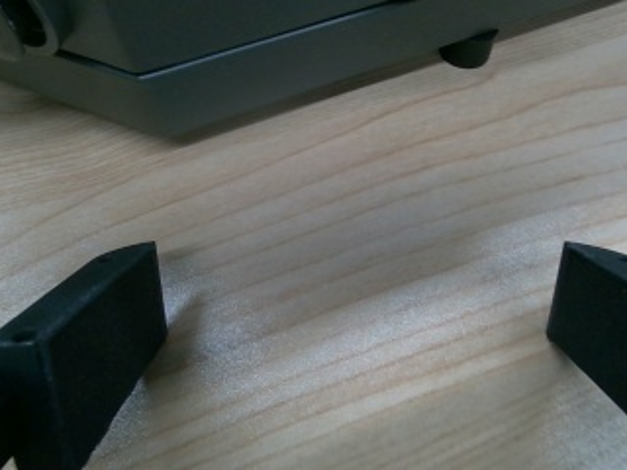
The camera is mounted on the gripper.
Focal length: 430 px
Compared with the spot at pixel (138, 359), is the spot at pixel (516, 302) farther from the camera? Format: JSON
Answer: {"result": true}
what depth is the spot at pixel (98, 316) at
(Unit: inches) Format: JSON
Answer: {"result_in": 2.8}
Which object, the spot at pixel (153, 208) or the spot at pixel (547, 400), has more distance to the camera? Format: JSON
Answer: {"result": "spot at pixel (153, 208)"}
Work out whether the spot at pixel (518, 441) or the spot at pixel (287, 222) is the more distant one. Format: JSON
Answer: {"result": "spot at pixel (287, 222)"}
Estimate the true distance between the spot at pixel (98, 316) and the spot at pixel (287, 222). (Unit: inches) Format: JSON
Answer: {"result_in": 3.1}
